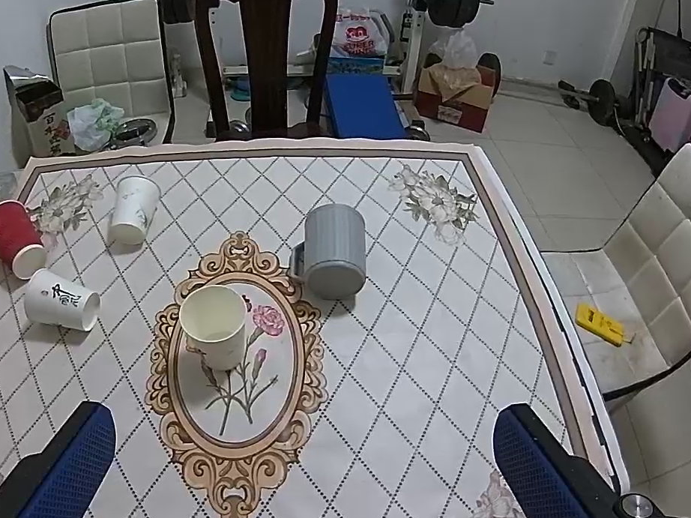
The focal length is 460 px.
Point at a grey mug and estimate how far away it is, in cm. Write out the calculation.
Location: (329, 261)
Endpoints: (327, 205), (327, 298)
Apparent span = 298 - 205 = 93 px
Physical span ≈ 12.3 cm
Depth = focal length · physical span / apparent span = 460 · 12.3 / 93 = 60.8 cm
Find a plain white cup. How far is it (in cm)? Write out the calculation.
Location: (213, 315)
Endpoints: (212, 284), (212, 368)
Apparent span = 368 - 284 = 84 px
Physical span ≈ 9.6 cm
Depth = focal length · physical span / apparent span = 460 · 9.6 / 84 = 52.6 cm
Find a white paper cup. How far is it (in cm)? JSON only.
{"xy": [54, 297], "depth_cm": 52.6}
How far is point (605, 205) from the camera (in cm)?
190.0
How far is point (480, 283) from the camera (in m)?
0.64
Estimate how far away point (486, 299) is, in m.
0.62
